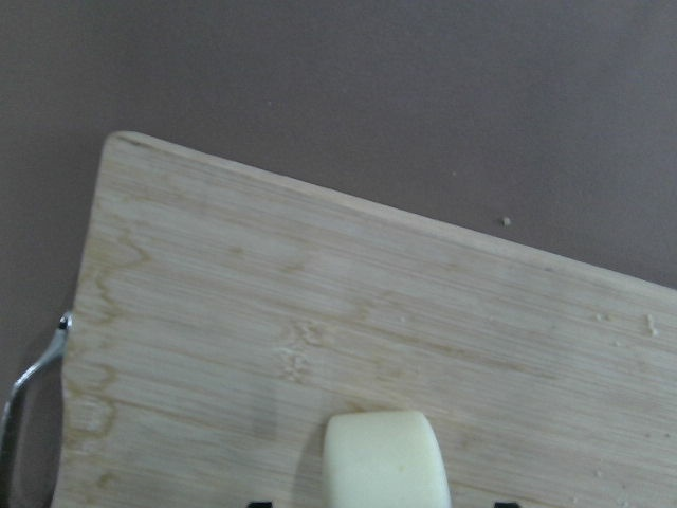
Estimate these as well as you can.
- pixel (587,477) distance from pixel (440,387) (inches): 2.6
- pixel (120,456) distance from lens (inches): 6.5
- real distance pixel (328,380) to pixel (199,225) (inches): 2.6
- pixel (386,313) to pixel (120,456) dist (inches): 4.0
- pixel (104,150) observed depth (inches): 5.7
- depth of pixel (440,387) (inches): 6.5
